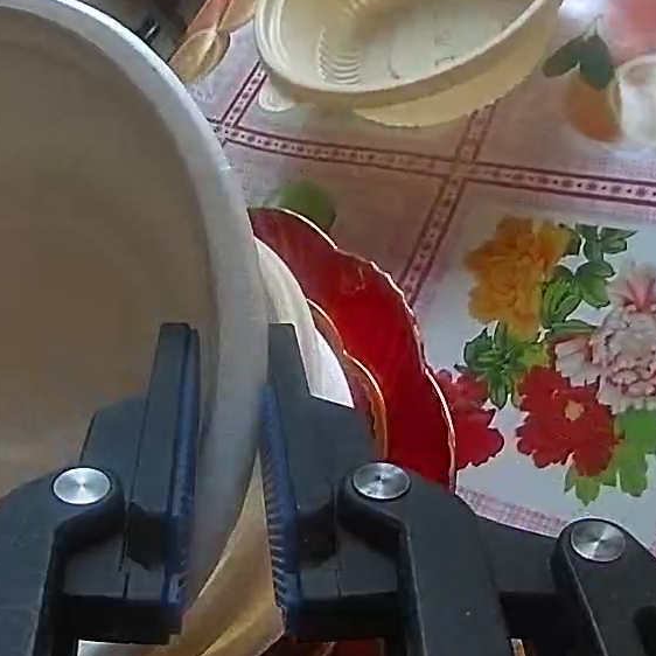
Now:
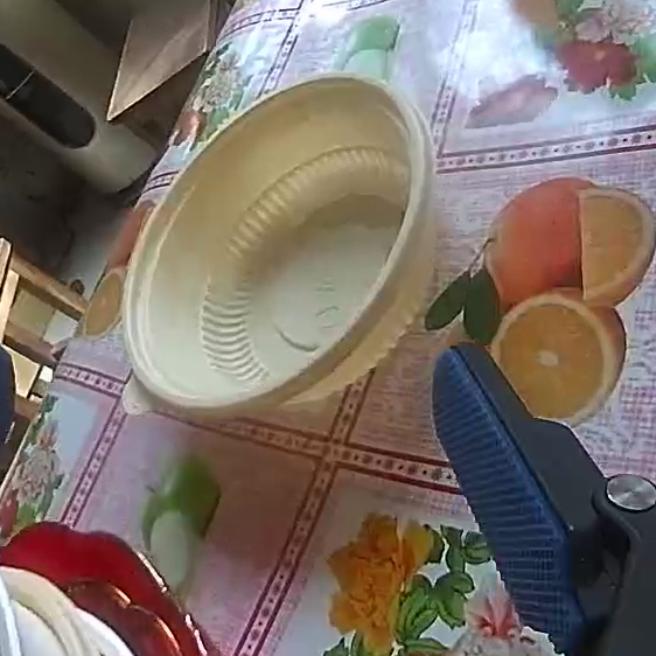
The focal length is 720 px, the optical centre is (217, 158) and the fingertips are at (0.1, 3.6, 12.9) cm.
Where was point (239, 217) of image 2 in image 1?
out of view
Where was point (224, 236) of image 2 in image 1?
out of view
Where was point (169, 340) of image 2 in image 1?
[296, 55]
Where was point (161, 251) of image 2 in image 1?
out of view
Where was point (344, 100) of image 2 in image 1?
out of view
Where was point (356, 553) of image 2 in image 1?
[493, 251]
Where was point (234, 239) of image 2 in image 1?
out of view
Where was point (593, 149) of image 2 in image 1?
out of view
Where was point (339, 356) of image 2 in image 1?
[476, 69]
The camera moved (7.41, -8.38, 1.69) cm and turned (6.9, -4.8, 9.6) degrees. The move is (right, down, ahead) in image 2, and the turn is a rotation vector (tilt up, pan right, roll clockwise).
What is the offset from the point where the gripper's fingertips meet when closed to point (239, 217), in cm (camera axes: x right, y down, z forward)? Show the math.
Same point in image 1: out of view, so can't triangulate
Depth: about 32.0 cm
Right of the camera = (x - centre x) * depth / focal length = (239 - 217) * 32.0 / 720 = 1.0 cm
Down from the camera = (y - centre y) * depth / focal length = (217 - 158) * 32.0 / 720 = 2.6 cm
Offset = (right, down, depth) - fingertips = (1.0, 2.6, 32.0) - (0.1, 3.6, 12.9) = (0.9, -1.0, 19.1) cm
Between the fingers? no
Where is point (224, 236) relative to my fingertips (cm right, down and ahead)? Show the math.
Same point in image 1: out of view, so can't triangulate
Depth: about 31.9 cm
Right of the camera = (x - centre x) * depth / focal length = (224 - 217) * 31.9 / 720 = 0.3 cm
Down from the camera = (y - centre y) * depth / focal length = (236 - 158) * 31.9 / 720 = 3.5 cm
Offset = (right, down, depth) - fingertips = (0.3, 3.5, 31.9) - (0.1, 3.6, 12.9) = (0.2, -0.1, 19.0) cm
Between the fingers? no
